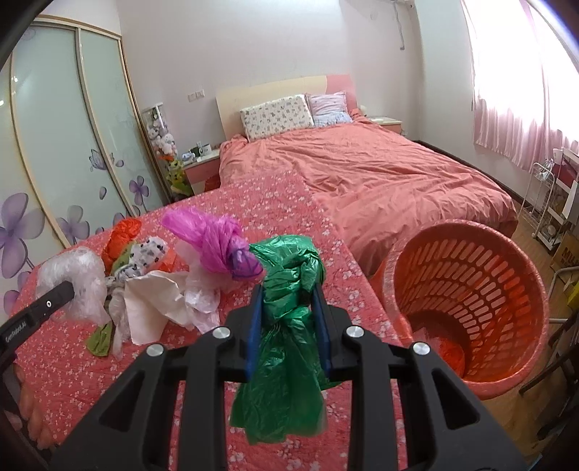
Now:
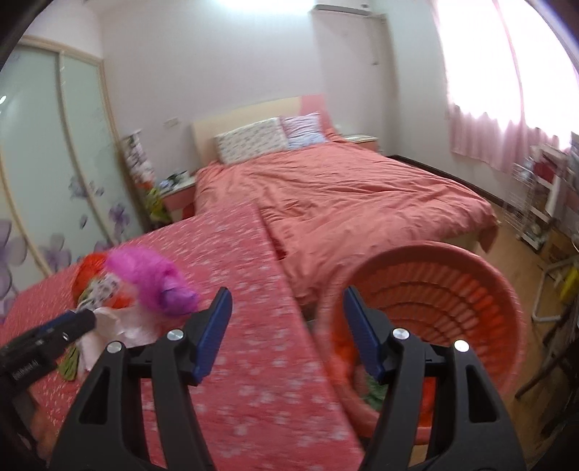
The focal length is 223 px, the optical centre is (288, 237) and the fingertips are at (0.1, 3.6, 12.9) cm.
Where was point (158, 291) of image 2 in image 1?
[227, 252]
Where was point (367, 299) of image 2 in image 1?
[412, 271]
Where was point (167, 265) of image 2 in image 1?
[234, 224]
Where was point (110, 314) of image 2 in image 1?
[165, 277]
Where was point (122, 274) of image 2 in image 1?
[179, 234]
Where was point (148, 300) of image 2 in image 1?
[214, 261]
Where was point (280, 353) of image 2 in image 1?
[355, 313]
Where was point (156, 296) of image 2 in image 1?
[224, 257]
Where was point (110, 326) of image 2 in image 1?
[164, 292]
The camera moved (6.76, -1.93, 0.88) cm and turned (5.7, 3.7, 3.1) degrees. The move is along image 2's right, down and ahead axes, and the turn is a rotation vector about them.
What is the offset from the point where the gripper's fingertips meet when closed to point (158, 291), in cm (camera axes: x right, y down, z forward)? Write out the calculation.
Match in image 1: (227, 252)
Lens distortion: too large to triangulate
Estimated depth: about 21.3 cm
Right of the camera: about -14.5 cm
Down from the camera: about 6.1 cm
From the fingertips = (right, down, depth) - fingertips = (-14.5, 6.1, 21.3) - (0.1, 3.6, 12.9) = (-14.6, 2.5, 8.4) cm
Would the fingertips close on that exact spot? no
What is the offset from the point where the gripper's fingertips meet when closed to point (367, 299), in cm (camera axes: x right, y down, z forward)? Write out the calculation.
Match in image 1: (412, 271)
Lens distortion: too large to triangulate
Estimated depth: about 33.6 cm
Right of the camera: about 12.8 cm
Down from the camera: about 10.2 cm
From the fingertips = (right, down, depth) - fingertips = (12.8, 10.2, 33.6) - (0.1, 3.6, 12.9) = (12.7, 6.6, 20.7) cm
Would the fingertips close on that exact spot? no
